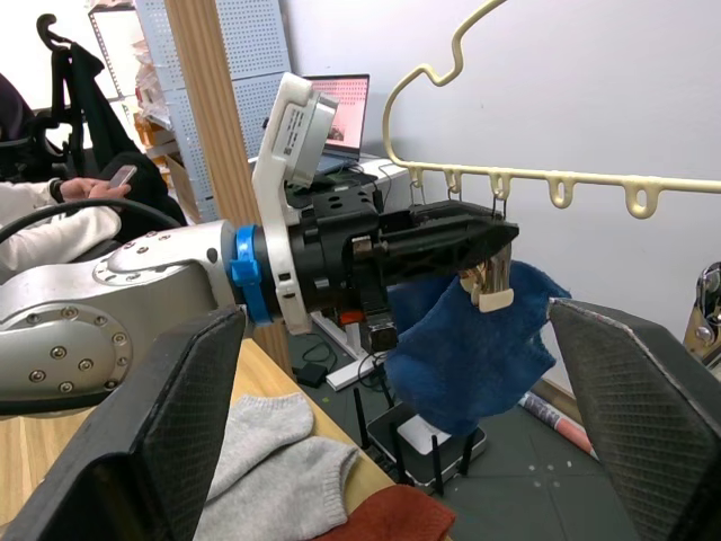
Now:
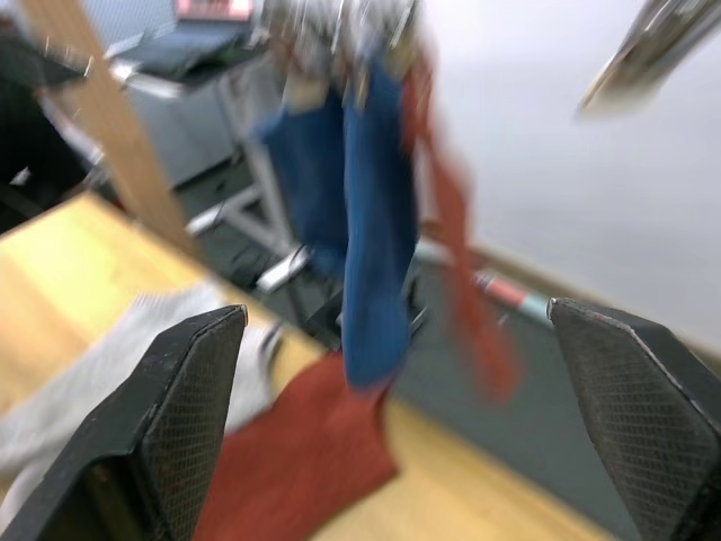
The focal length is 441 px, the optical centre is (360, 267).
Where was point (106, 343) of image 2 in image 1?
hidden
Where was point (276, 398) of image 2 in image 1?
[351, 513]
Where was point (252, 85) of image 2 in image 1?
hidden
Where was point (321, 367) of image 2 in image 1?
[393, 492]
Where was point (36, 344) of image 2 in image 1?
hidden
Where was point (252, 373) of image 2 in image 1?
[333, 485]
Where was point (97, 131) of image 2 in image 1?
hidden
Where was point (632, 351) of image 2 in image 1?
on the gripper
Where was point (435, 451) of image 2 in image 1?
out of view
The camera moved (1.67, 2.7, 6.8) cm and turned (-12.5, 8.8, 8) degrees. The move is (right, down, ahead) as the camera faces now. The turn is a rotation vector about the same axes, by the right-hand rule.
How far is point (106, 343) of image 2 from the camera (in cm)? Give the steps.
Match in image 1: hidden, so can't triangulate
Depth by eye ≈ 35.7 cm
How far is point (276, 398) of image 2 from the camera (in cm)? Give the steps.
Match in image 1: (351, 513)
Lens distortion: small
Corrected for the turn = (351, 513) rotated by (12.5, -8.8, -8) degrees = (312, 404)
Shift in x = 312 − 276 = 36 px
Pixels from centre = 312 − 360 = -48 px
Depth = (focal length × move right − pixels from centre × move ahead) / shift = (441 × 1.67 − (-48) × 6.8) / 36 = (736.47 − (-326.4)) / 36 = 1062.87 / 36 = 29.5 cm
